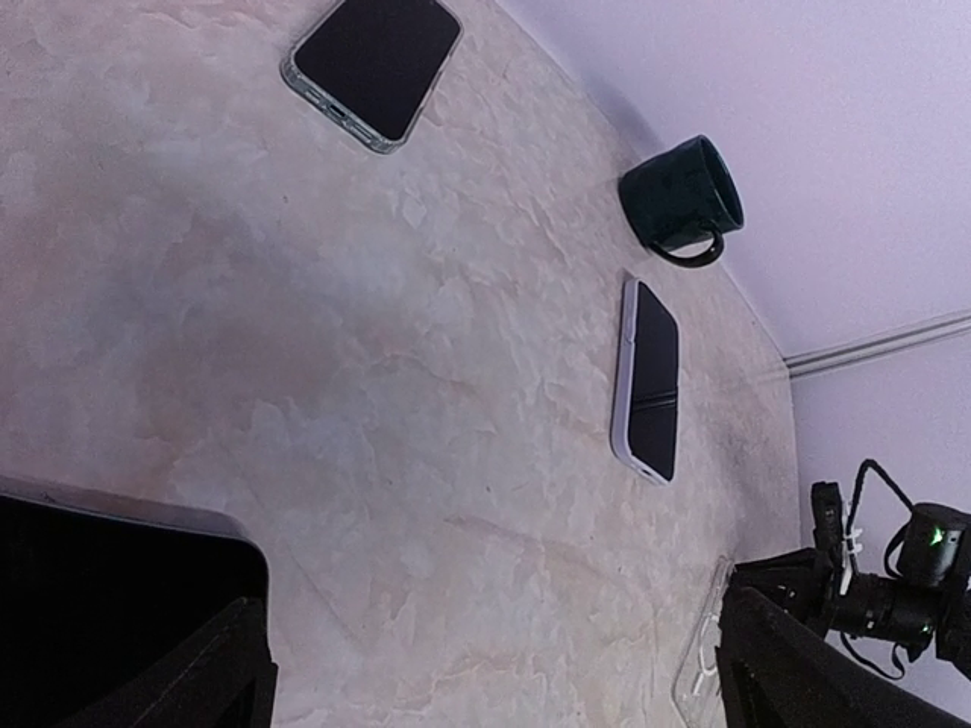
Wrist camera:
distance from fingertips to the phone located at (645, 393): 0.292m
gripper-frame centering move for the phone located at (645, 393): right: 0.111m; down: 0.091m
